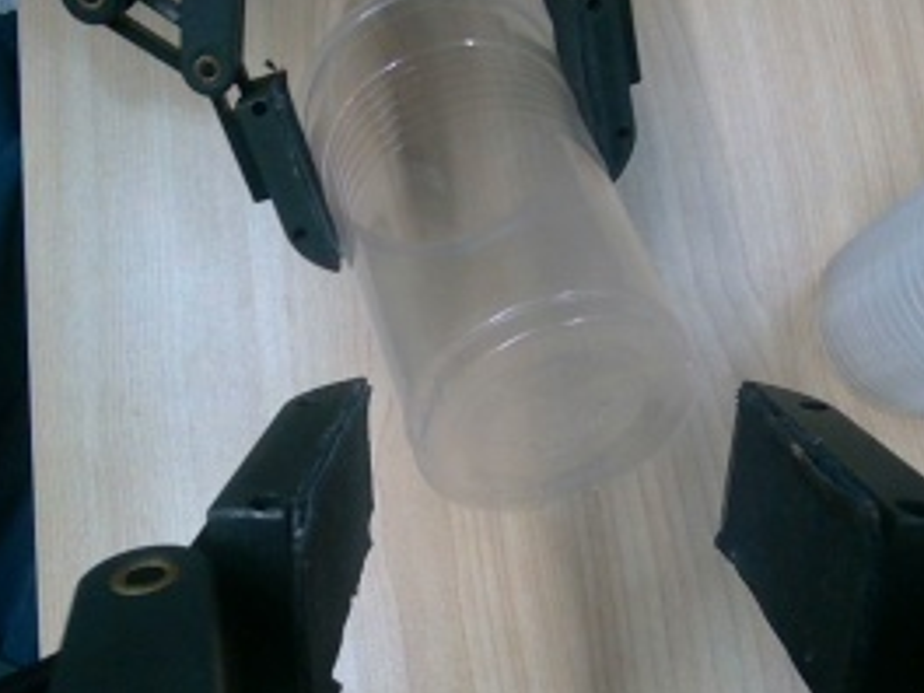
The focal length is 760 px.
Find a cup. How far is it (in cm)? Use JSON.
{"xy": [530, 330], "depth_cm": 11.3}
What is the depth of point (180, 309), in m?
0.266
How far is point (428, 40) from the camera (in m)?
0.157
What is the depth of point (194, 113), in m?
0.279
